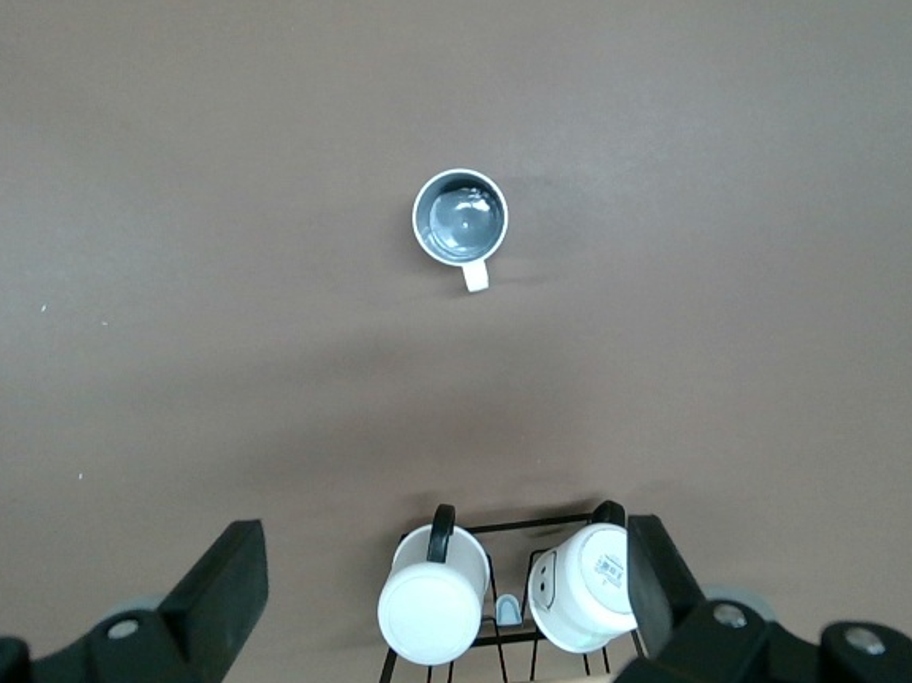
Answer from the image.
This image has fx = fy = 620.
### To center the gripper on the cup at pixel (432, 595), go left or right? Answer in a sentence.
The lateral correction needed for the cup at pixel (432, 595) is to the left.

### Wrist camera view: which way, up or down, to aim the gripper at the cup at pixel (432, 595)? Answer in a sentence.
Judging by the wrist camera, the tool tip reaches alignment with the cup at pixel (432, 595) by moving down.

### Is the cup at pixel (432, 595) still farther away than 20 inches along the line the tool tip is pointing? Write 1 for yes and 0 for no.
0

